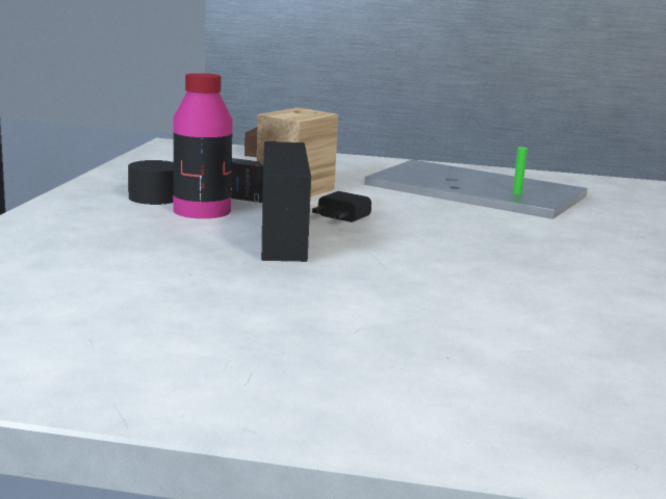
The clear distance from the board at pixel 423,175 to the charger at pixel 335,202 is 104 millimetres.
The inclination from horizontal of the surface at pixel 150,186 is 90 degrees.
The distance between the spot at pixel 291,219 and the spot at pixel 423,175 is 307 millimetres.
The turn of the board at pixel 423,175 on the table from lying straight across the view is 30 degrees.
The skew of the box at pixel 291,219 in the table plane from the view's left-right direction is 86 degrees.
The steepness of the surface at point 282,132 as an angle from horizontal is 90 degrees.
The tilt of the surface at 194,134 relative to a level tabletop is 89 degrees.
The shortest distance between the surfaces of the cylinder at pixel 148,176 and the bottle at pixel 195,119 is 12 millimetres.
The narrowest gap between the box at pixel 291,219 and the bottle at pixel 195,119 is 28 millimetres.
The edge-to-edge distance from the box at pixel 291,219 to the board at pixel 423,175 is 145 millimetres.
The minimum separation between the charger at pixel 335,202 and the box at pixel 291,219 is 8 millimetres.
